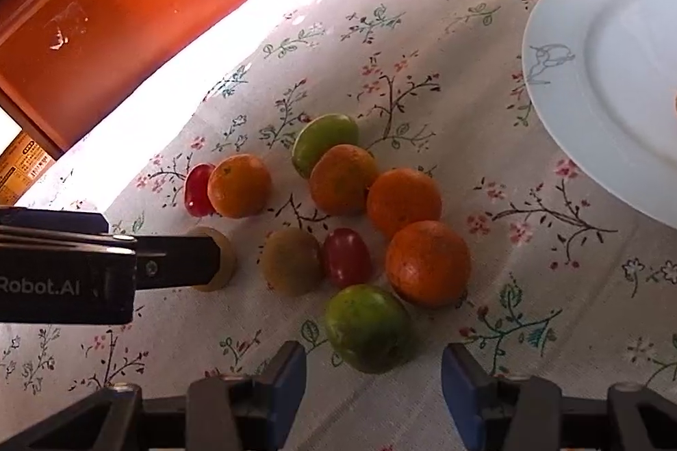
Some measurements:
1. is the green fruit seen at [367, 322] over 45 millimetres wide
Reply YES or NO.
NO
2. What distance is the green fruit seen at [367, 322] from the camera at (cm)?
Approximately 17 centimetres.
